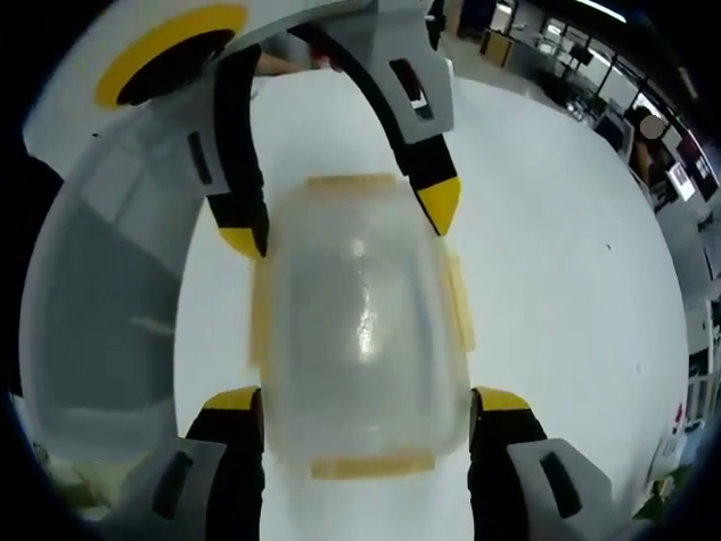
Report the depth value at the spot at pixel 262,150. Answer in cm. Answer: Close to 27.6 cm.
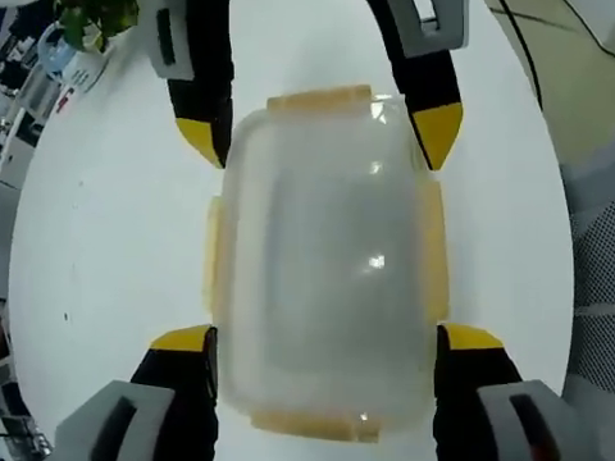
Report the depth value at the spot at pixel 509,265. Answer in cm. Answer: Close to 15.4 cm.
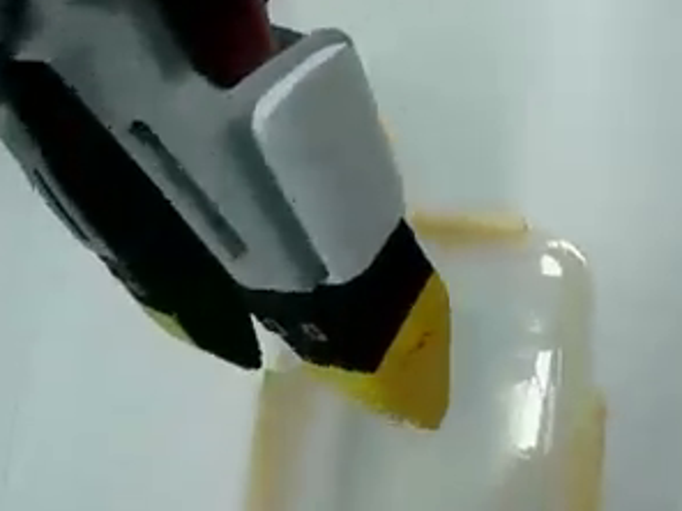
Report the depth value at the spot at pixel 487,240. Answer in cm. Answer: Close to 24.1 cm.
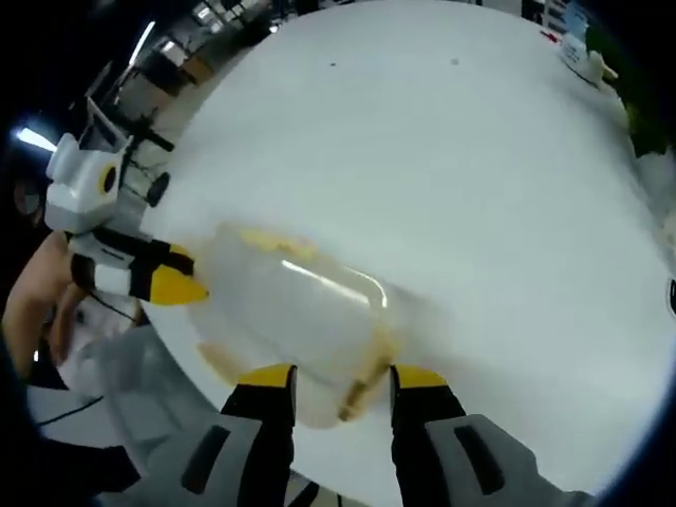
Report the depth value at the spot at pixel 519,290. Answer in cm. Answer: Close to 14.6 cm.
